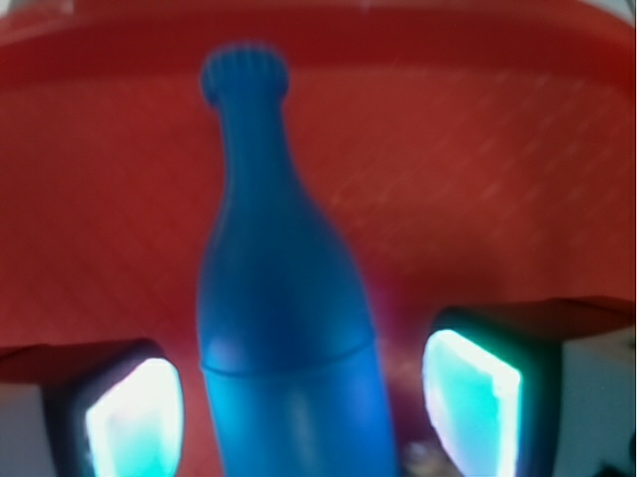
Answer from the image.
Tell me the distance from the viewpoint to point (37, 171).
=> about 8.7 cm
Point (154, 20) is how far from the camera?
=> about 8.7 cm
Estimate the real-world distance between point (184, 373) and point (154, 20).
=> about 9.8 cm
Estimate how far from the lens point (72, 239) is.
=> about 8.5 cm
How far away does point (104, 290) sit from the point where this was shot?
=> about 8.5 cm
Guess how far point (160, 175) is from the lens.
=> about 8.7 cm
